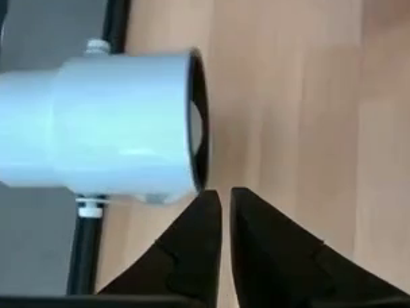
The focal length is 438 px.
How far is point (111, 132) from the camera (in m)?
0.280
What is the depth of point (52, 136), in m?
0.289
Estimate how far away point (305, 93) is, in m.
0.380
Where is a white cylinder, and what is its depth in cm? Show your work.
Location: (91, 134)
Edge pixels: (88, 56), (90, 196)
Apparent size = sqrt((90 - 88)^2 + (196 - 56)^2) = 140 px
Actual size ≈ 9.9 cm
Distance = focal length * actual size / apparent size = 438 * 9.9 / 140 = 31.0 cm
